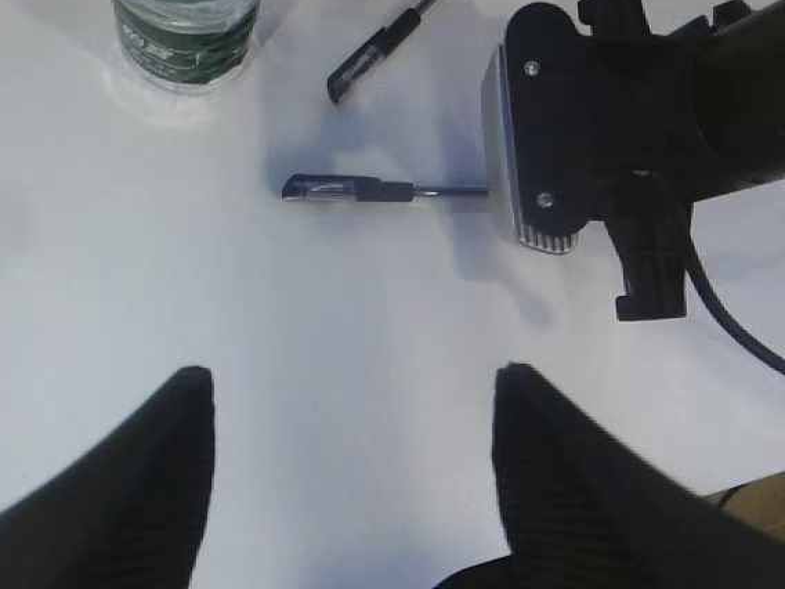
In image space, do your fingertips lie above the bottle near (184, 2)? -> No.
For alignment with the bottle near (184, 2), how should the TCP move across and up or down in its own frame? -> 6.0 cm to the left, 6.3 cm up.
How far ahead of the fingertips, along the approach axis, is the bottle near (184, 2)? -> About 15.4 cm.
